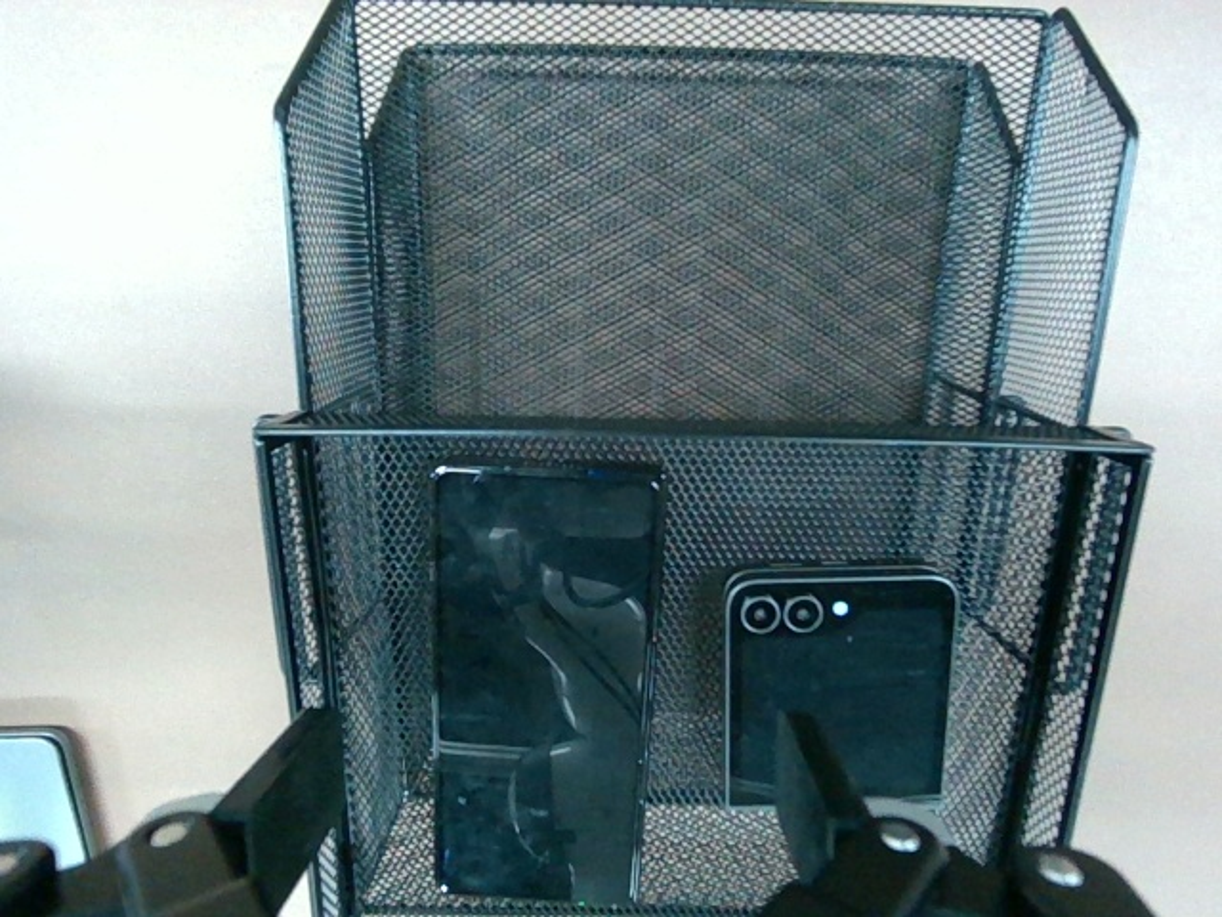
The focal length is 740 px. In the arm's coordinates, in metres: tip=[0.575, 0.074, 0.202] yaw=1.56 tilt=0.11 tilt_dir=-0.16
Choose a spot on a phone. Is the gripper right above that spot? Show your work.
Phone: pixel (548, 553)
Spot straight below the gripper: (582, 601)
Offset right in the image ~ -0.011 m
Offset up in the image ~ 0.016 m
Image right, in the arm's axes = (cos(yaw), sin(yaw)) = (cos(1.56), sin(1.56)) = (0.011, 1.000)
Image up, in the arm's axes = (-sin(yaw), cos(yaw)) = (-1.000, 0.011)
Move = offset right * image right + offset up * image up = -0.011 * (0.011, 1.000) + 0.016 * (-1.000, 0.011) = (-0.016, -0.011) m
Target = tip + move = (0.575, 0.074) + (-0.016, -0.011) = (0.559, 0.063) m
Distance to move = sqrt((-0.016)**2 + (-0.011)**2) = 0.019 m
Lined up (within 0.02 m)? 0.019 < 0.02, so yes
